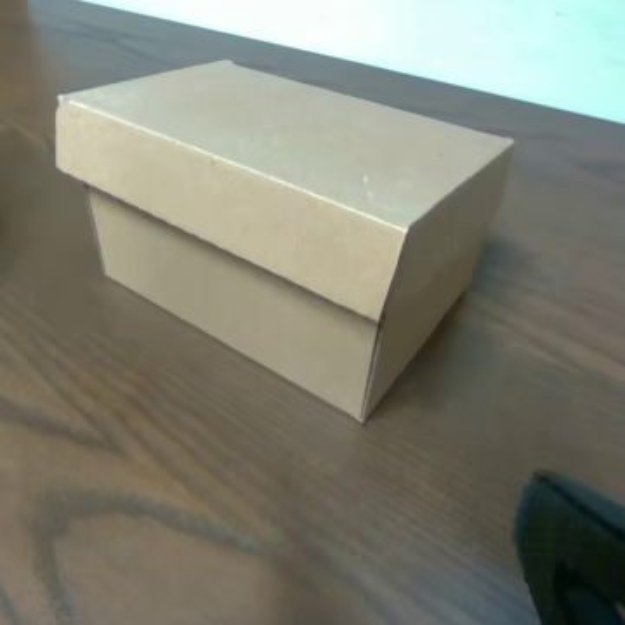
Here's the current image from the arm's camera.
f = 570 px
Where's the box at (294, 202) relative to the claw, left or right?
right
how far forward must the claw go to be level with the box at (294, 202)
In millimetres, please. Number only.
149
